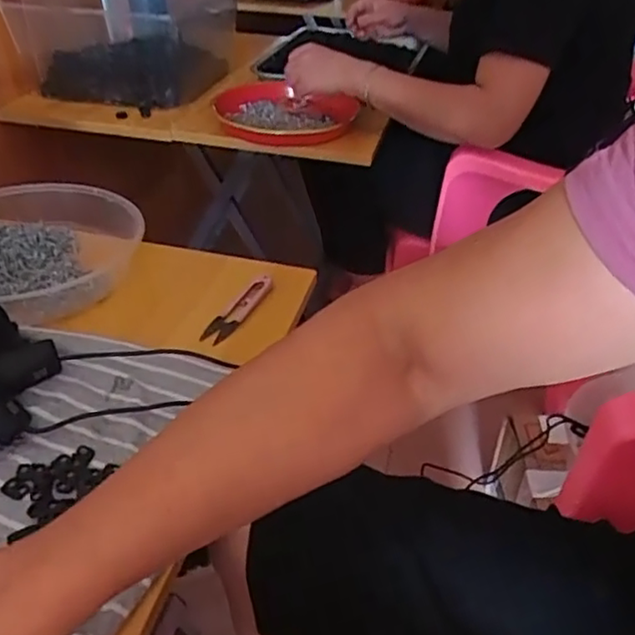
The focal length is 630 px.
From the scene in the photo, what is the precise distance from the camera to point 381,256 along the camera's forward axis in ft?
3.64

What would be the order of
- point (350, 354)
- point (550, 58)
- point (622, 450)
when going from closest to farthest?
1. point (350, 354)
2. point (622, 450)
3. point (550, 58)

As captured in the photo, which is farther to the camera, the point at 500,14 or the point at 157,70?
the point at 157,70

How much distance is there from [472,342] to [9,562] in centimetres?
22.6

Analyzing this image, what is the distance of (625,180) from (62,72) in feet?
3.27

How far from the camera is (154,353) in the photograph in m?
0.51

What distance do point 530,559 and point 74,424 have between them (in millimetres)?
331

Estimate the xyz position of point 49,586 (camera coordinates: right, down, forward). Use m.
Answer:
(-0.110, 0.111, 0.260)

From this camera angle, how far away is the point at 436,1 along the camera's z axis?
1.75 meters

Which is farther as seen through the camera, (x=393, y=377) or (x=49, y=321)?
(x=49, y=321)

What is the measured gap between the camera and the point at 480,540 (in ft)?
1.41

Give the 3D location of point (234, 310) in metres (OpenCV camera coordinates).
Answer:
(-0.077, -0.007, 0.583)

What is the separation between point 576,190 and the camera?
26.7cm

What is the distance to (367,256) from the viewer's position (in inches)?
43.17

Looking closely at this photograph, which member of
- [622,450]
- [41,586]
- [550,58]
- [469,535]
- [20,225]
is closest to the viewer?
[41,586]

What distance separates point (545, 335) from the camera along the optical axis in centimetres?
28.7

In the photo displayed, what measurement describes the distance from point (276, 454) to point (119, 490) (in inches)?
2.88

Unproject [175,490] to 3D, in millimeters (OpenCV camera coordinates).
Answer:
(-64, 79, 287)

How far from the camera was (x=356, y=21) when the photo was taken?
3.655 ft

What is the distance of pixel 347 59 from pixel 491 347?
2.292 ft

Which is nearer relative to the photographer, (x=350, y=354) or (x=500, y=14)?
(x=350, y=354)

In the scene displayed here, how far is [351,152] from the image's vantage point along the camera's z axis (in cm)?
91.5

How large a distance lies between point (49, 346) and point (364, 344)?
29.6cm
